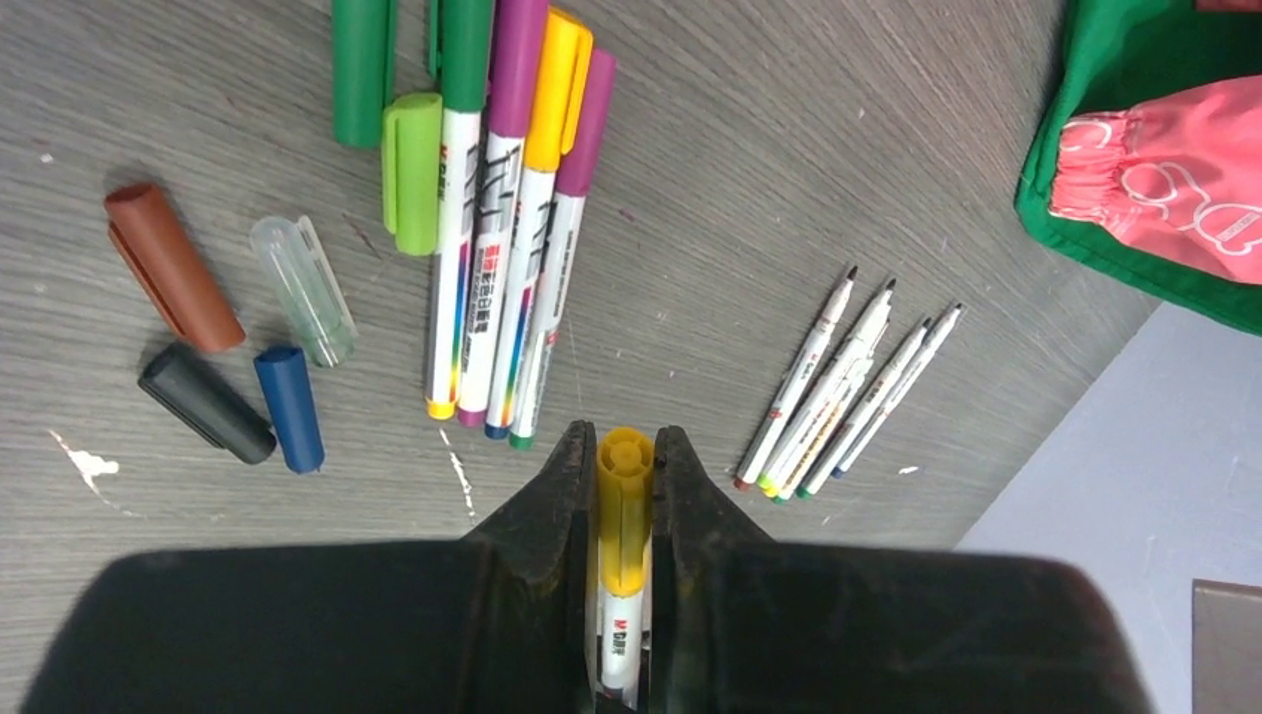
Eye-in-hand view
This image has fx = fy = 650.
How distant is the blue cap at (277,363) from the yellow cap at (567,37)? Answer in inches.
~4 inches.
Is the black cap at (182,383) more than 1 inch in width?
No.
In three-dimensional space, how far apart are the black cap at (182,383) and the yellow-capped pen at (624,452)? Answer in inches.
~5 inches.
